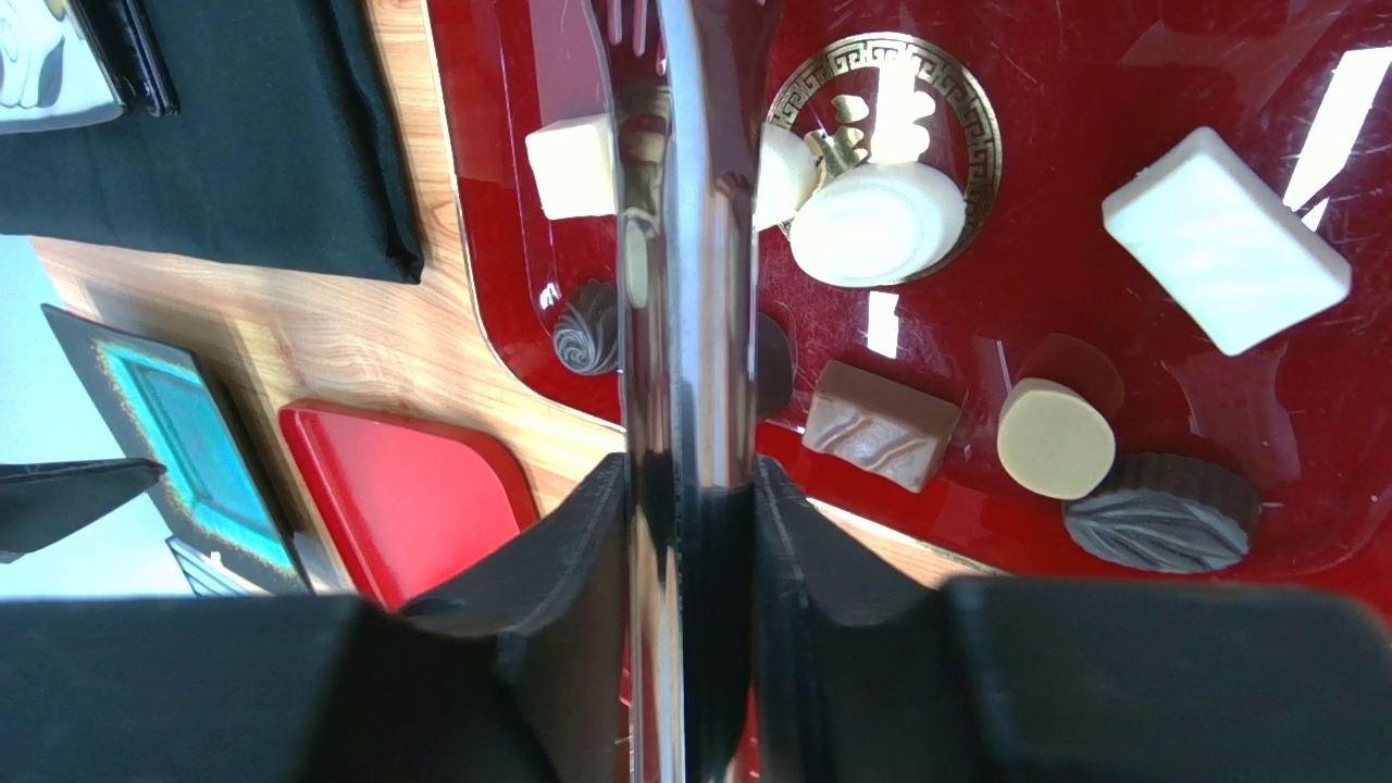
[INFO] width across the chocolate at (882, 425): 1 inch
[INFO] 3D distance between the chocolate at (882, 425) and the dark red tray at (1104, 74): 3 inches
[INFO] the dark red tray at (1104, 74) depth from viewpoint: 5 inches
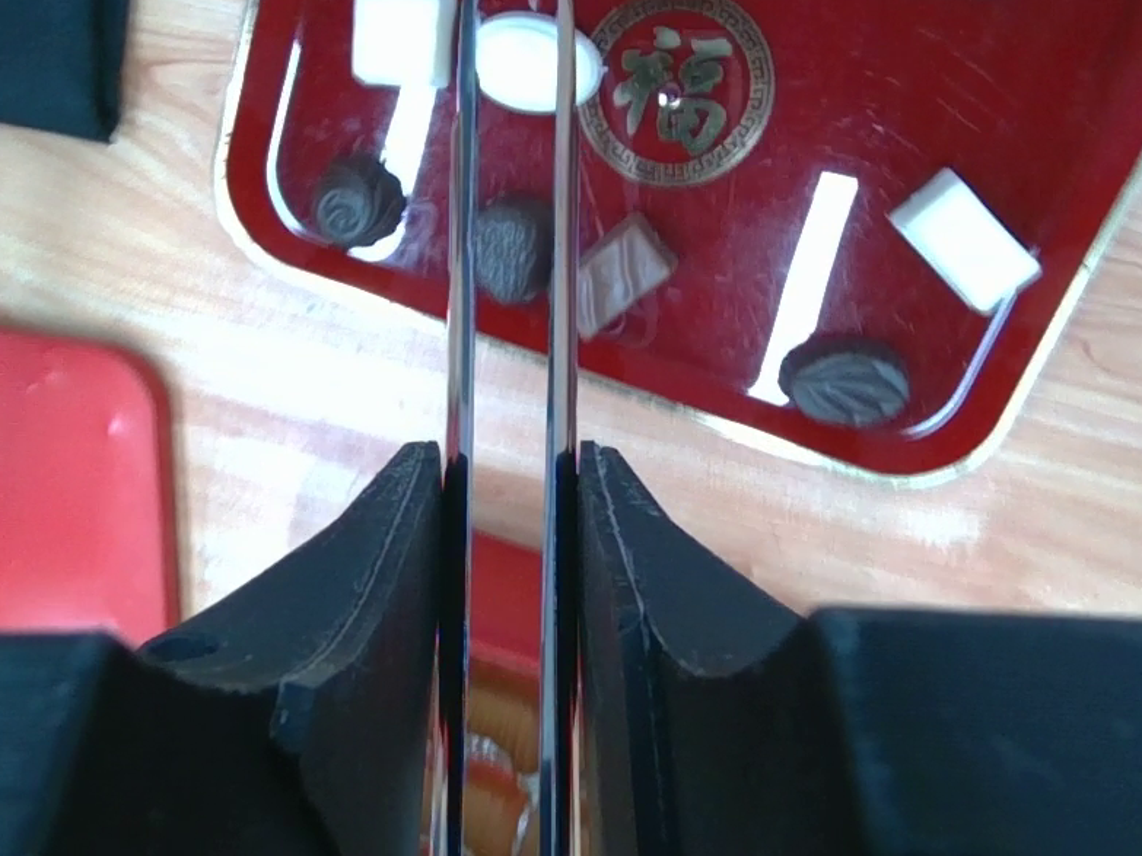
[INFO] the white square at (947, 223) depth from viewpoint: 10 inches
